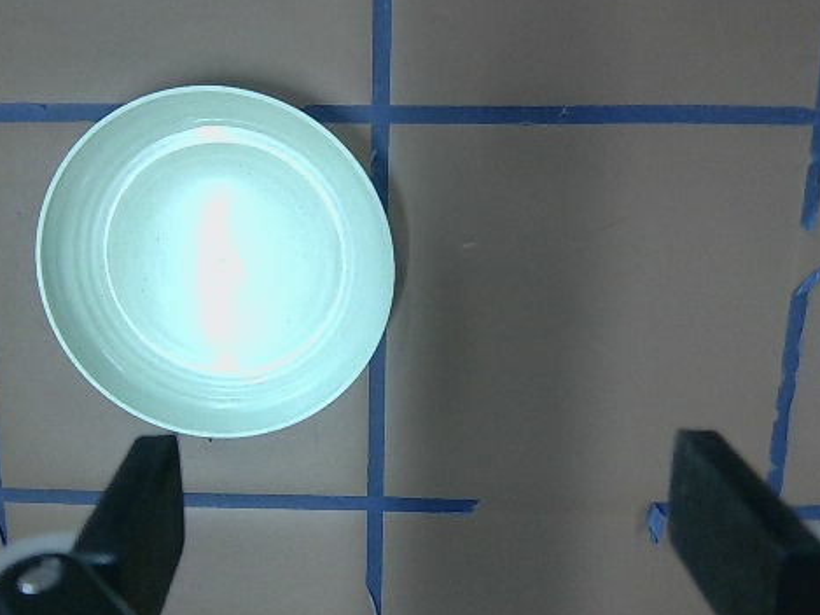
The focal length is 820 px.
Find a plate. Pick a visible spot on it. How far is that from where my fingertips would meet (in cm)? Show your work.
Where the fingertips would meet: at (424, 454), depth ≈ 15.9 cm
Plate: at (217, 250), depth ≈ 46.2 cm
Forward = object depth − fingertip depth = 46.2 − 15.9 = 30.3 cm
Right of the fingertips ≈ -9.5 cm
Down from the fingertips ≈ -4.2 cm
Straight-line distance = √(forward² + right² + down²) = √(30.3² + (-9.5)² + (-4.2)²) = 32.0 cm
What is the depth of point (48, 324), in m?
0.482
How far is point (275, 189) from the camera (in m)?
0.452
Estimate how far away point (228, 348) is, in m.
0.474
